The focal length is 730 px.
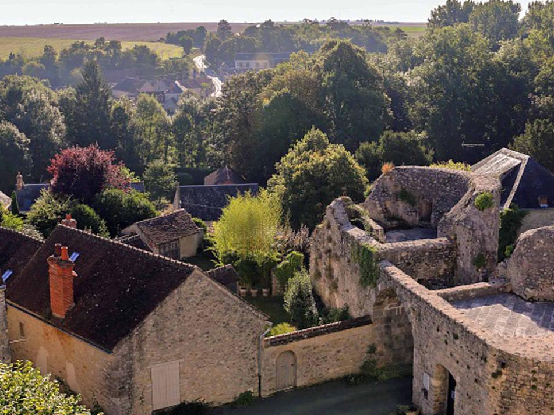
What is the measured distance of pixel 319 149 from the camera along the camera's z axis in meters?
41.2

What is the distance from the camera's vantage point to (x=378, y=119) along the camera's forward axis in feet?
168

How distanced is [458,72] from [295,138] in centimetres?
1461

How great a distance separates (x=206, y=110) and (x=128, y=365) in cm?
5629

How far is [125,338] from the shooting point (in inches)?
718

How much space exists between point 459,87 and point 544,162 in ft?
36.1

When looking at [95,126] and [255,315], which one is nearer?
[255,315]

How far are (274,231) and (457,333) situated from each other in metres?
15.5

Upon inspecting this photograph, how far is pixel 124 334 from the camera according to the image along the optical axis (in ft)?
60.2

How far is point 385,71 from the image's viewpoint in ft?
210

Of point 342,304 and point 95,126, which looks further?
point 95,126

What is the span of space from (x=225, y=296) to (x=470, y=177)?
1076 centimetres

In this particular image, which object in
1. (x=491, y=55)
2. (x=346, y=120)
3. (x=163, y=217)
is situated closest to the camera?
(x=163, y=217)

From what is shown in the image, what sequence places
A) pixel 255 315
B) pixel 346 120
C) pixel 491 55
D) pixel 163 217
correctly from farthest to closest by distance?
pixel 491 55
pixel 346 120
pixel 163 217
pixel 255 315

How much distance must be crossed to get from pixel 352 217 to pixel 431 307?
6.99 m

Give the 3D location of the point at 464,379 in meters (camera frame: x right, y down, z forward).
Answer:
(4.48, 4.12, 17.62)

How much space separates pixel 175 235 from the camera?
3634 centimetres

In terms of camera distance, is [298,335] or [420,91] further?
[420,91]

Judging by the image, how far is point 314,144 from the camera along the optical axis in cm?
4163

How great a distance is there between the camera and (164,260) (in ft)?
64.4

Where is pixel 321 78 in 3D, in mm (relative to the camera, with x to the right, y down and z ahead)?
(3217, -9362, 53460)

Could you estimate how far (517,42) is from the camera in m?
64.5

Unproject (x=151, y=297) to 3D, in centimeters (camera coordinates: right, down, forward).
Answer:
(-324, 231, 1885)
